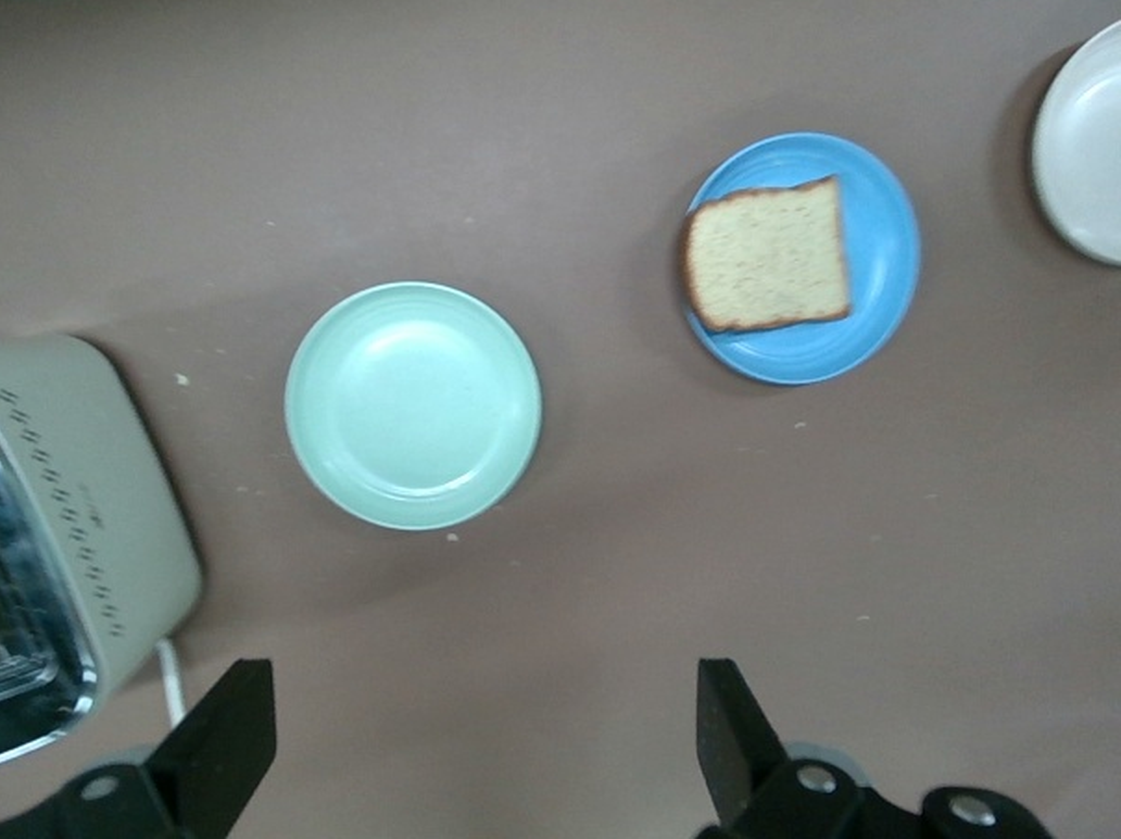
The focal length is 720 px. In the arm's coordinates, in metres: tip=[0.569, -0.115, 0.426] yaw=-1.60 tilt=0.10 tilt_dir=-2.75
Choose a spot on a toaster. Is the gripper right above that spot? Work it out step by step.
Toaster: pixel (65, 552)
Where the gripper would land: (501, 388)
Error right in the picture ≈ -0.261 m
Error up in the picture ≈ -0.068 m
Picture right, in the arm's axes = (cos(yaw), sin(yaw)) = (cos(-1.60), sin(-1.60)) = (-0.029, -1.000)
Picture up, in the arm's axes = (-sin(yaw), cos(yaw)) = (1.000, -0.029)
Move = error right × picture right + error up × picture up = -0.261 × (-0.029, -1.000) + (-0.068) × (1.000, -0.029) = (-0.060, 0.263) m
Target = tip + move = (0.569, -0.115) + (-0.060, 0.263) = (0.509, 0.148) m
Length of the move = √((-0.060)² + 0.263²) = 0.270 m
Lined up (within 0.02 m)? 0.270 ≥ 0.02, so no
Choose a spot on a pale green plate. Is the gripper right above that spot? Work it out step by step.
Pale green plate: pixel (414, 386)
Where the gripper would land: (501, 388)
Error right in the picture ≈ -0.071 m
Error up in the picture ≈ 0.003 m
Picture right, in the arm's axes = (cos(yaw), sin(yaw)) = (cos(-1.60), sin(-1.60)) = (-0.029, -1.000)
Picture up, in the arm's axes = (-sin(yaw), cos(yaw)) = (1.000, -0.029)
Move = error right × picture right + error up × picture up = -0.071 × (-0.029, -1.000) + 0.003 × (1.000, -0.029) = (0.005, 0.071) m
Target = tip + move = (0.569, -0.115) + (0.005, 0.071) = (0.574, -0.044) m
Length of the move = √(0.005² + 0.071²) = 0.071 m
Lined up (within 0.02 m)? 0.071 ≥ 0.02, so no
